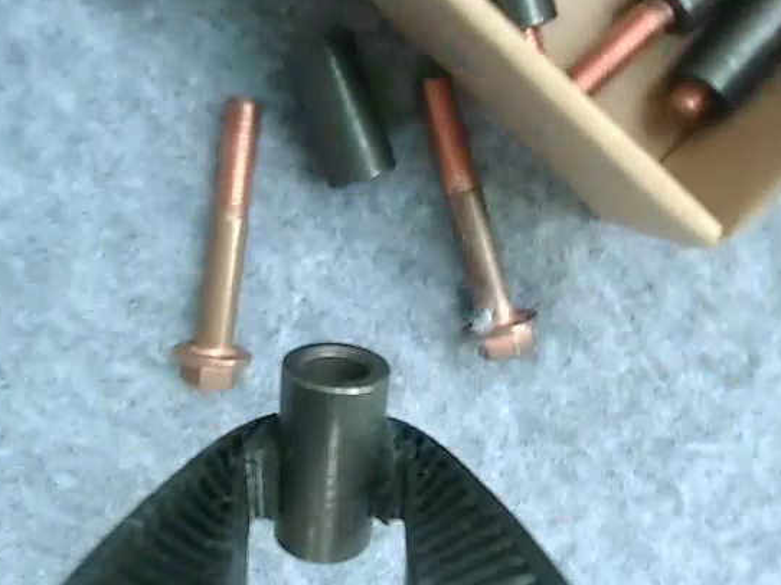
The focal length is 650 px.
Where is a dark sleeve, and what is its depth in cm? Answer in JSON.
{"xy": [332, 395], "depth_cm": 10.5}
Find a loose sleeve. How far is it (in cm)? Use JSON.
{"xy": [343, 108], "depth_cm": 15.2}
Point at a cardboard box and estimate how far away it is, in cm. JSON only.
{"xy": [564, 100], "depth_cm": 11.8}
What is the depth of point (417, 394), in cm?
18.6
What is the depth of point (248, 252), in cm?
17.5
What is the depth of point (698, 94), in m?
0.155
